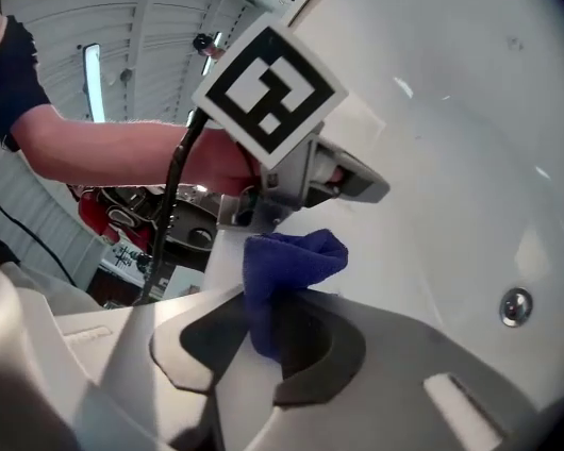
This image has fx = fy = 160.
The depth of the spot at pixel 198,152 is 12.6cm.
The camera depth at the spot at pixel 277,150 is 9.5cm.
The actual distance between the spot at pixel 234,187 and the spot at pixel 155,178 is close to 8.8cm.
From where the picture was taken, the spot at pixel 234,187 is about 15.1cm away.
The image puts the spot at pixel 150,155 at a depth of 12.1cm.
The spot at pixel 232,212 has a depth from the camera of 17.1cm.
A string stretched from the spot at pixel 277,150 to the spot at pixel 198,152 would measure 8.2cm.
